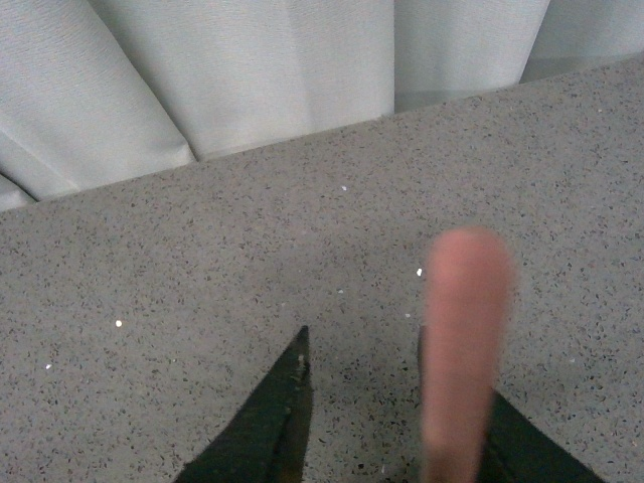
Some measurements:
- Distance between the point at (259, 372) and the point at (496, 151) please
A) 23 centimeters
B) 40 centimeters
- A) 23 centimeters
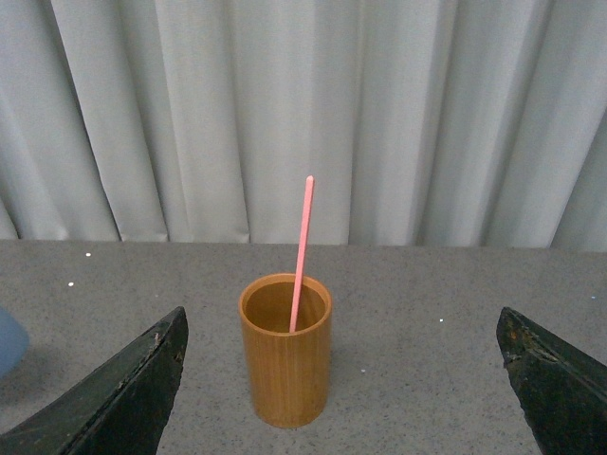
- Distance between the point at (372, 402) and the point at (323, 298) please
A) 10 centimeters
B) 14 centimeters
- B) 14 centimeters
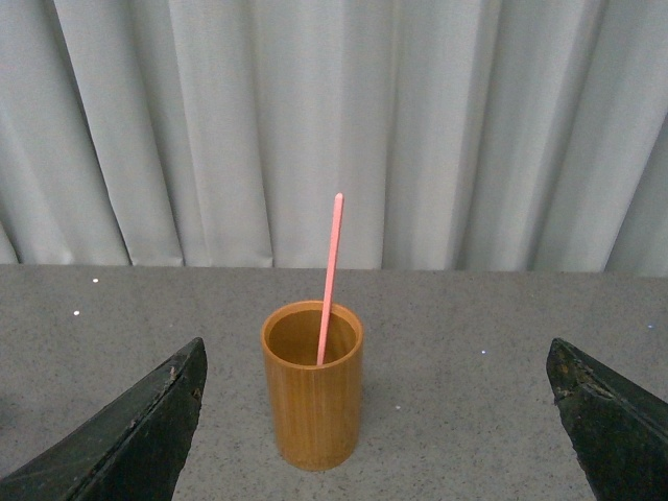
- Distance between the point at (111, 333) and the point at (538, 328) please
A) 55 centimeters
B) 30 centimeters
C) 99 centimeters
- A) 55 centimeters
